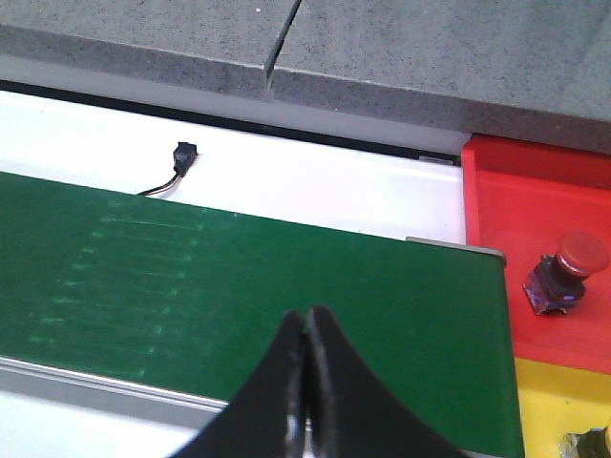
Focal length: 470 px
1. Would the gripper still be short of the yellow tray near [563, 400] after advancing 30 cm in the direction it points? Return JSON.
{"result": false}
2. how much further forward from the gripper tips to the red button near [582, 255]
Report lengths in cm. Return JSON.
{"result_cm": 23.5}
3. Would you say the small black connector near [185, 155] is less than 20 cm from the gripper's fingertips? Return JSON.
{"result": false}
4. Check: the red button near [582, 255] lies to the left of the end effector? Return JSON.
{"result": false}
